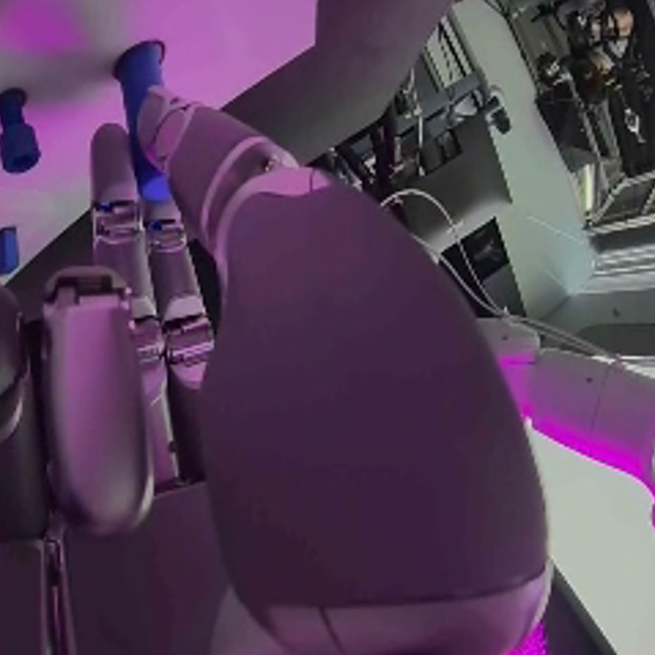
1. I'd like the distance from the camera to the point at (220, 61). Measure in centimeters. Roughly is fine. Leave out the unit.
16
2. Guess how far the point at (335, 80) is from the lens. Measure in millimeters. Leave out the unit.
299
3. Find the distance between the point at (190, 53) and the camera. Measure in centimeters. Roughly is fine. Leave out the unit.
13
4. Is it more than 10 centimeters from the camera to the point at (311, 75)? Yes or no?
yes
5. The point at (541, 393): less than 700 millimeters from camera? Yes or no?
yes
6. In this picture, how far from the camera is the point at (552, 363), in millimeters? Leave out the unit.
418
